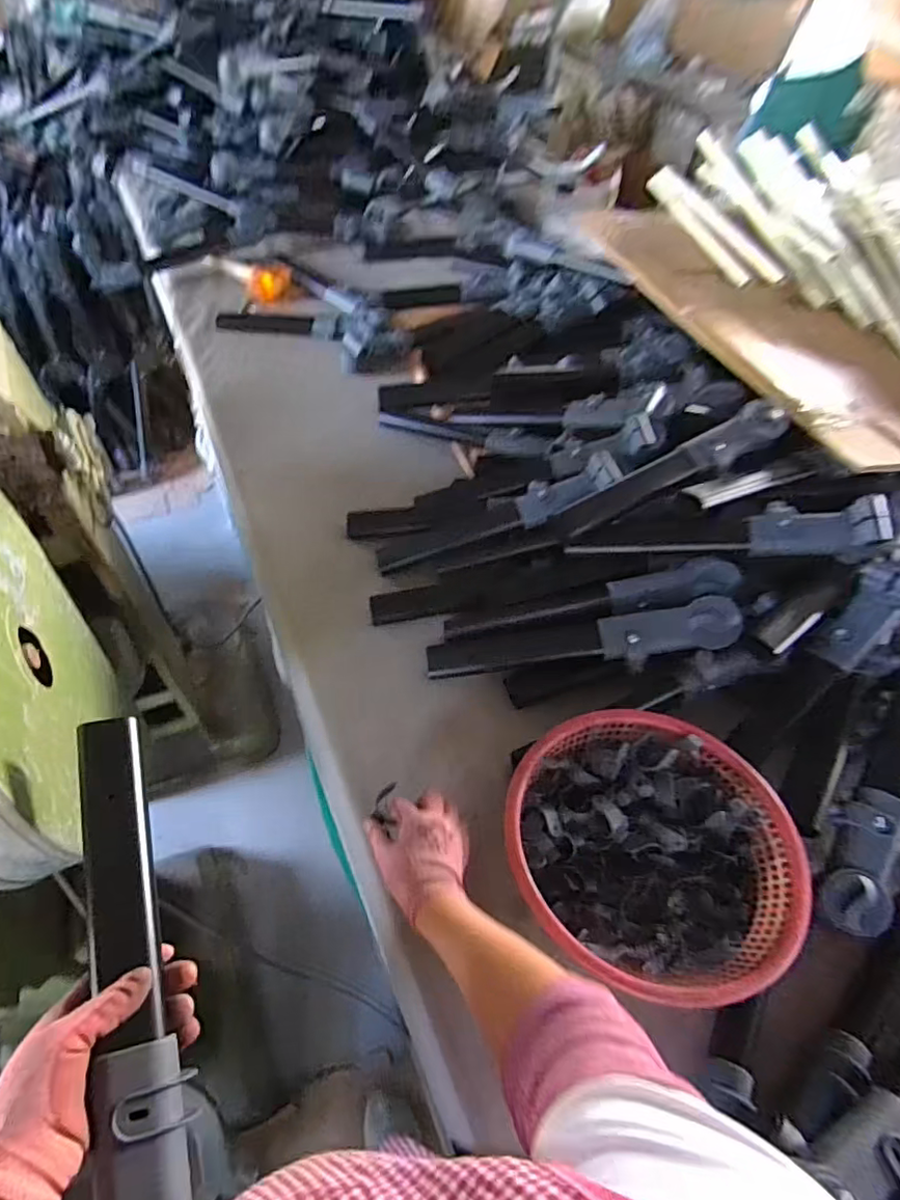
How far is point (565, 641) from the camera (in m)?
0.771
